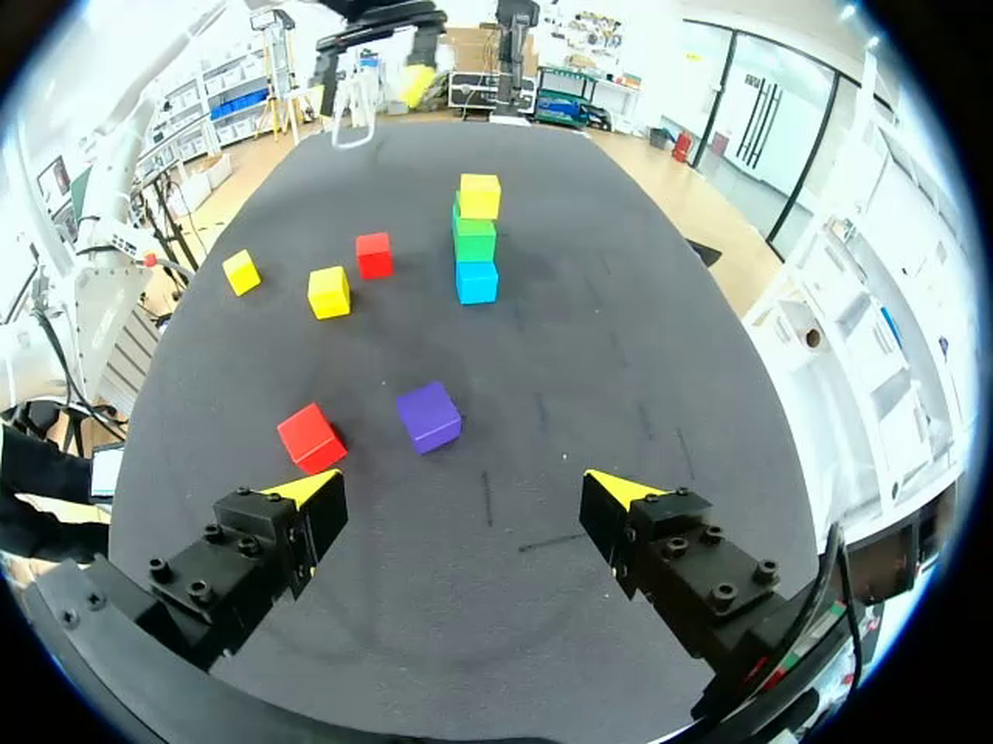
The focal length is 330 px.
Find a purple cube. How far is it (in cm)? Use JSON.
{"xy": [432, 419], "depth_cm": 18.6}
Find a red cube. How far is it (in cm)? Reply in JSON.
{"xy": [312, 442], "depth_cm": 17.1}
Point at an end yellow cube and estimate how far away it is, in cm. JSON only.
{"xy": [242, 275], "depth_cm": 26.2}
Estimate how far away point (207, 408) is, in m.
0.20
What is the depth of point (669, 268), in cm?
34.2
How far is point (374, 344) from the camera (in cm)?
24.9
